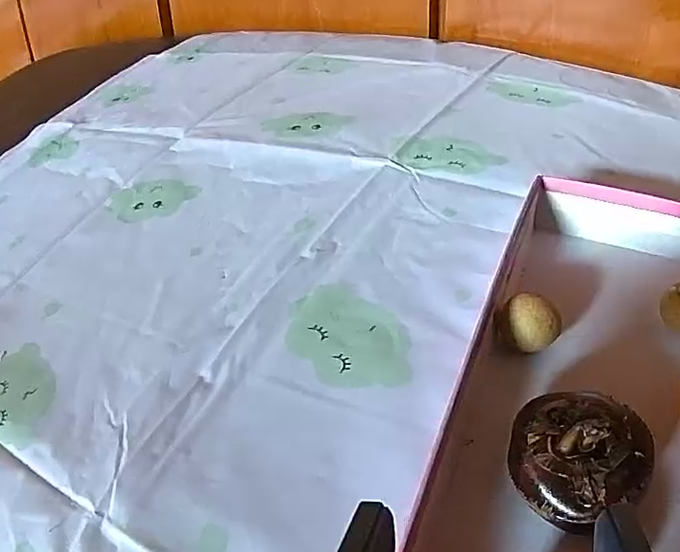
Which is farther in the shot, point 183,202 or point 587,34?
point 587,34

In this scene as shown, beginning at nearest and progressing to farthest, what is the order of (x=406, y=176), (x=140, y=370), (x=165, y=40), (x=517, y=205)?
(x=140, y=370) < (x=517, y=205) < (x=406, y=176) < (x=165, y=40)

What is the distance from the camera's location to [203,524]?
0.187 metres

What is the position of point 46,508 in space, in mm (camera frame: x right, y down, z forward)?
(-123, 84, 199)

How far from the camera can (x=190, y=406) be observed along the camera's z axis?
230 mm

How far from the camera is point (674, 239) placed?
0.251m

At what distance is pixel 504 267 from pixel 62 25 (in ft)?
2.913

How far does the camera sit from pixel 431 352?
23.3 cm

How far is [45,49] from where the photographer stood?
2.827ft

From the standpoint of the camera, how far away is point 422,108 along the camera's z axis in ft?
1.319

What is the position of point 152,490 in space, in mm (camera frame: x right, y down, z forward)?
(-73, 75, 199)

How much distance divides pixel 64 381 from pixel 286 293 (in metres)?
0.116

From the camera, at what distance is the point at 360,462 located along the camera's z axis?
7.82 inches

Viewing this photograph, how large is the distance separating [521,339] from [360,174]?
0.166 m

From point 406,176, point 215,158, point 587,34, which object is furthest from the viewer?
point 587,34

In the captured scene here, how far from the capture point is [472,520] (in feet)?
0.560

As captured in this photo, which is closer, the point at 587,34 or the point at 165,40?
the point at 587,34

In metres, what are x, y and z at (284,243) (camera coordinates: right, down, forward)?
(-0.029, -0.017, 0.303)

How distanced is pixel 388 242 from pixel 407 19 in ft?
1.189

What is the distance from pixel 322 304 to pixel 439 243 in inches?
2.66

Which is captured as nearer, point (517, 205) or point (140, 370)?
point (140, 370)

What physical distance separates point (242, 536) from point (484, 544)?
0.266 feet

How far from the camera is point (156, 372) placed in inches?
9.72
